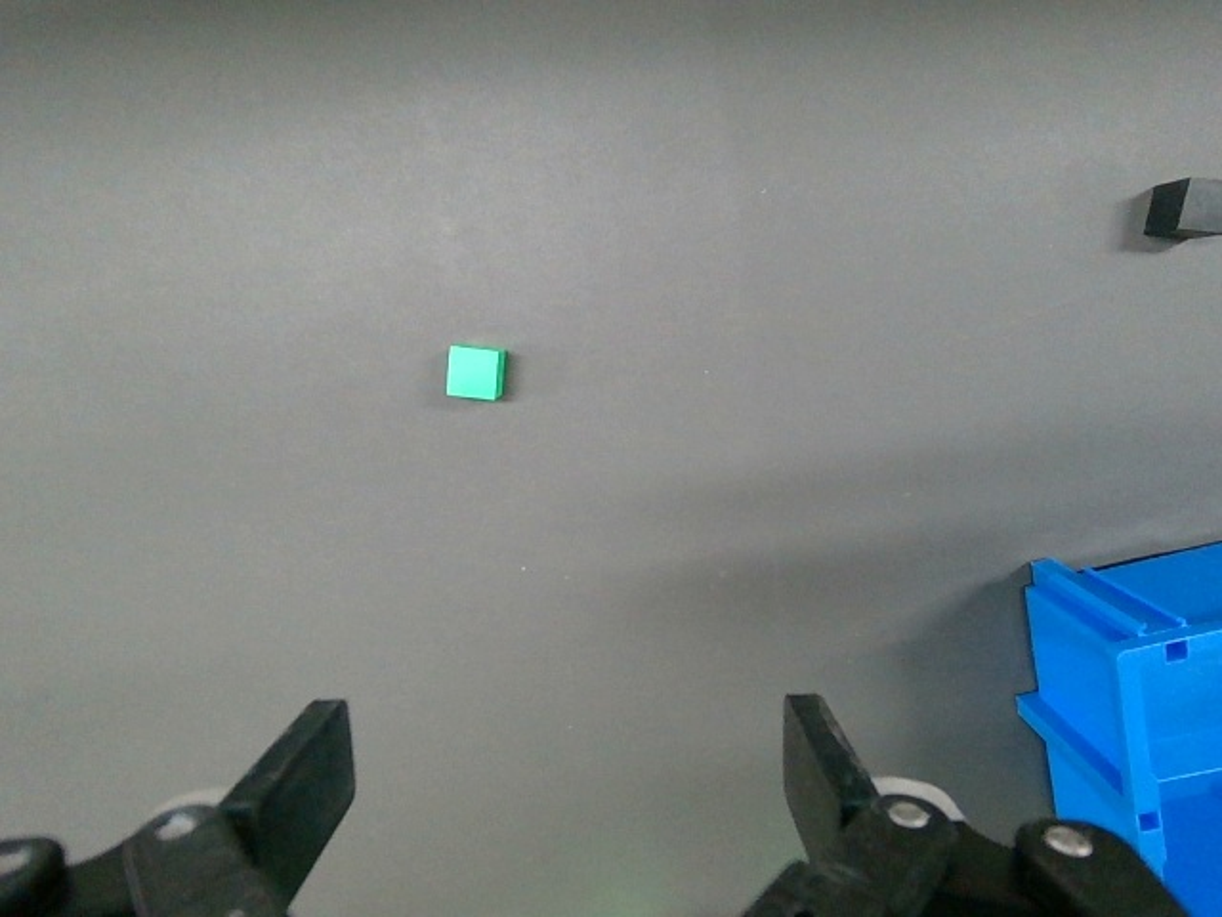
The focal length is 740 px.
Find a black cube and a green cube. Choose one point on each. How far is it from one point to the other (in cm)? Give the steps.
Black cube: at (1184, 209), depth: about 50.7 cm
Green cube: at (474, 373), depth: about 53.5 cm
Difference in the image plane: about 50.7 cm
Depth difference = 53.5 - 50.7 = 2.8 cm
Total distance = sqrt(difference in the image plane^2 + depth difference^2) = sqrt(50.7^2 + 2.8^2) = 50.8 cm
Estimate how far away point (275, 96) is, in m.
0.522
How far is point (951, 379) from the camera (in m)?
0.561
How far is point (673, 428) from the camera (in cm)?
57.0
